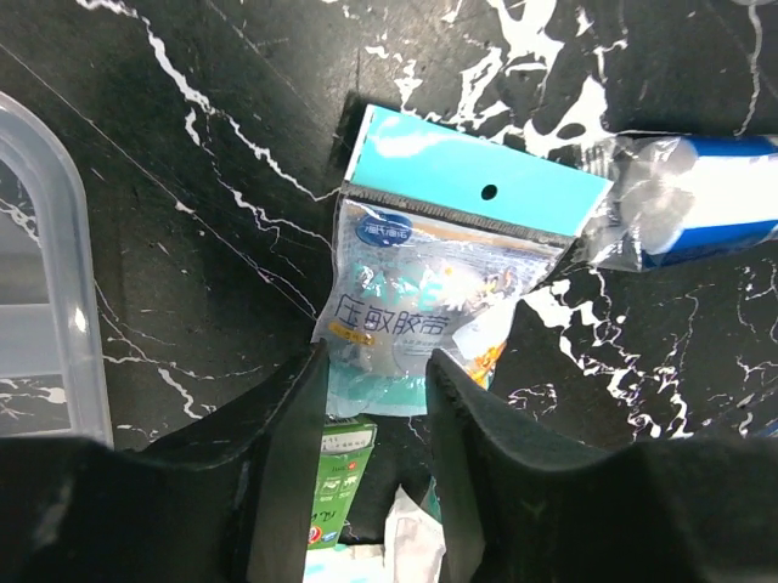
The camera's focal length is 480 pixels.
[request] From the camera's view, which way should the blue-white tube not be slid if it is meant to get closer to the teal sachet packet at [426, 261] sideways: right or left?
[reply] Right
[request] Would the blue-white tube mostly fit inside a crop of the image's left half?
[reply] No
